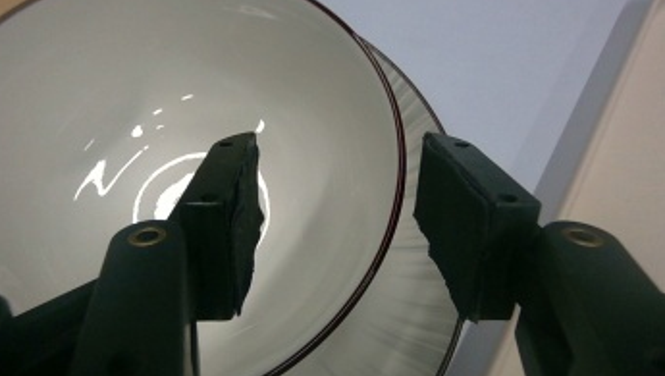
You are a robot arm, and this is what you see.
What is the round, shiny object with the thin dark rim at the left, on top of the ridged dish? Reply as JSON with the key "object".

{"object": "bowl"}

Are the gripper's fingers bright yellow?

No, the gripper's fingers are black or very dark.

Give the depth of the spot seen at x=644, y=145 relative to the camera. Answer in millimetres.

194 mm.

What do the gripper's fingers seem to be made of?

They seem to be made of black plastic, with dark rubbery or foam-like pads on the tips.

